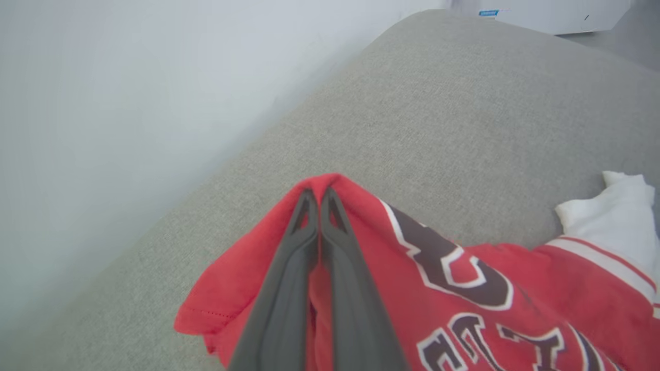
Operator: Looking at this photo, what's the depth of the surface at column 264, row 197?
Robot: 267 mm
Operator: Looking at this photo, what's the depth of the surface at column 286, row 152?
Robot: 303 mm
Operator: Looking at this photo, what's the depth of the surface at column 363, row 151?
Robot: 286 mm
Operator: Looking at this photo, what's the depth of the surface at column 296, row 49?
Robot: 480 mm
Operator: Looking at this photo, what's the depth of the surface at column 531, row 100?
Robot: 314 mm
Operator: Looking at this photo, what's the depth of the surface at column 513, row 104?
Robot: 311 mm
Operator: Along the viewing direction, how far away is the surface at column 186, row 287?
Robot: 222 mm
